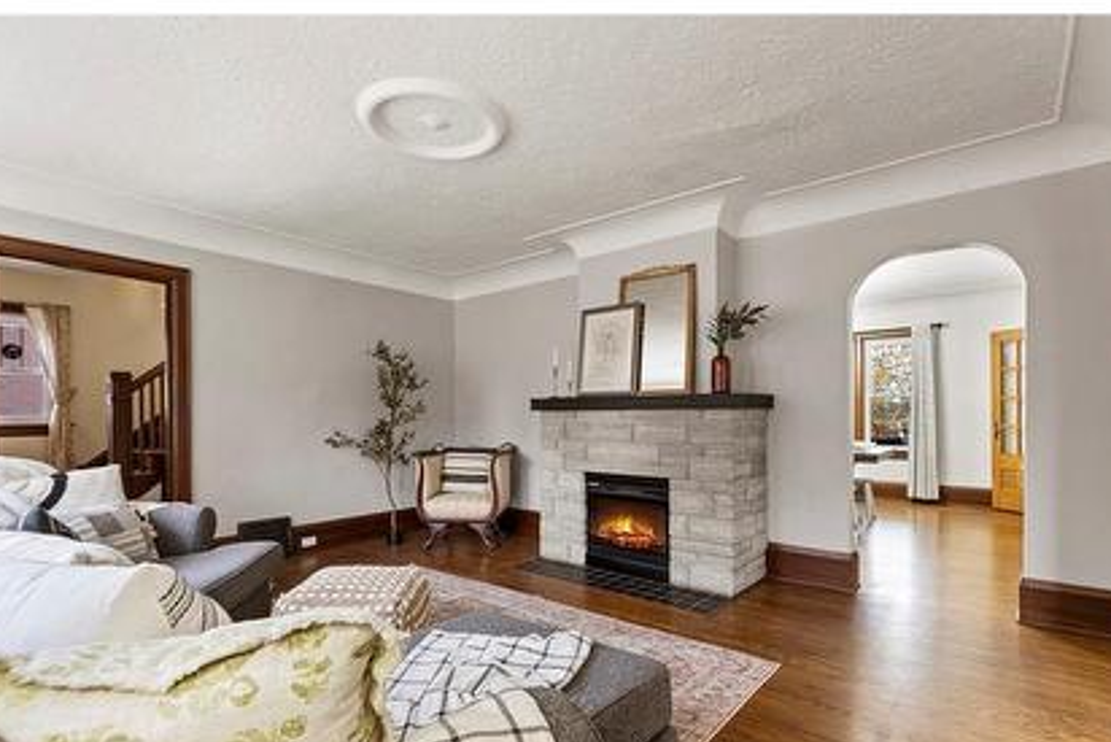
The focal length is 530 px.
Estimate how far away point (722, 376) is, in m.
3.184
